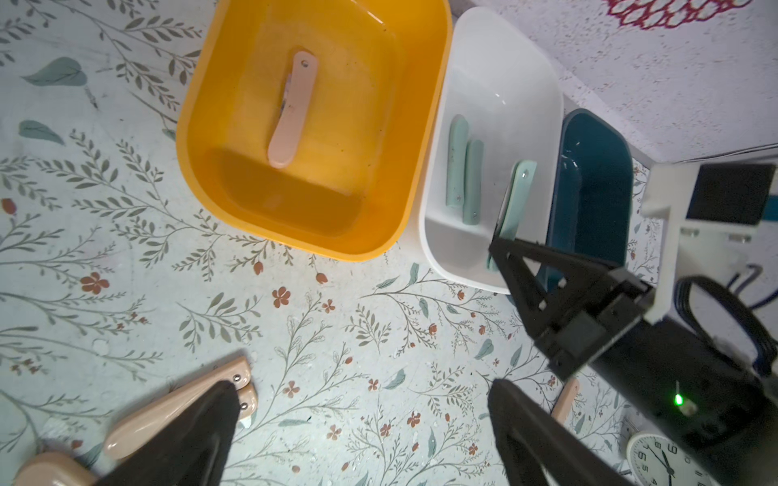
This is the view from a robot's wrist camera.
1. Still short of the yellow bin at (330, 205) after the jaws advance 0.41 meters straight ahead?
no
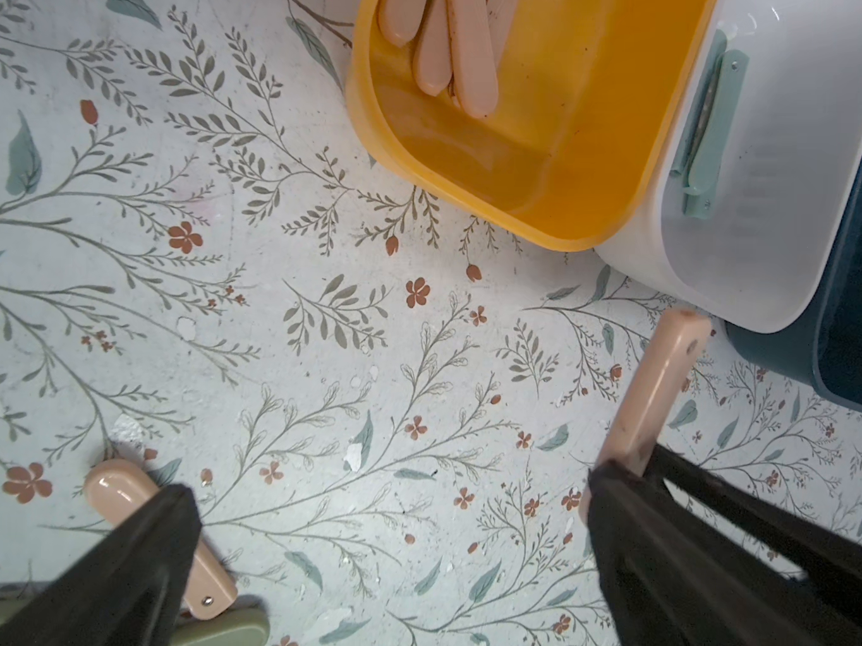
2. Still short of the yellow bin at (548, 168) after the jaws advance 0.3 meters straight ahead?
no
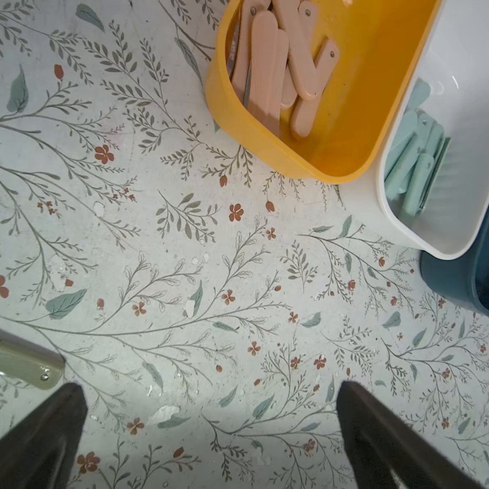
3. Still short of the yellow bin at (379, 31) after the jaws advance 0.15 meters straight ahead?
yes
